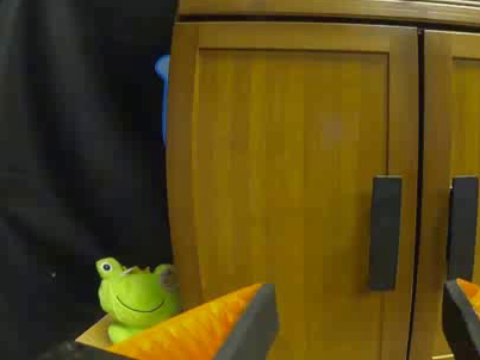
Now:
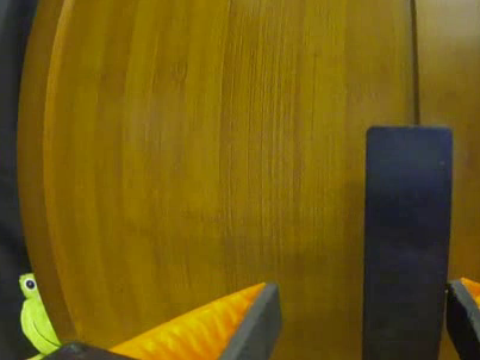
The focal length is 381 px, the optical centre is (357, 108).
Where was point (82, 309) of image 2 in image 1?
[208, 266]
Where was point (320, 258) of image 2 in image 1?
[345, 222]
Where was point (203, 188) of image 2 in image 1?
[293, 195]
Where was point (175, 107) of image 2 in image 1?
[278, 159]
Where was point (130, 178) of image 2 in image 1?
[252, 192]
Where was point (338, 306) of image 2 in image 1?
[352, 243]
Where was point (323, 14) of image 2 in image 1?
[348, 119]
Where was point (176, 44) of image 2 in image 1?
[276, 128]
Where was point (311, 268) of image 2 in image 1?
[341, 227]
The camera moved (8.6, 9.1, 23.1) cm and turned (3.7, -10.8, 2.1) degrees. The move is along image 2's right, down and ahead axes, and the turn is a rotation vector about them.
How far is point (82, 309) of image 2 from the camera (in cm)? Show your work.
In image 1: (208, 266)
Lens distortion: too large to triangulate
Estimated depth ≈ 16.5 cm
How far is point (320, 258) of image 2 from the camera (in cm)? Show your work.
In image 1: (345, 222)
Lens distortion: too large to triangulate
Estimated depth ≈ 16.5 cm
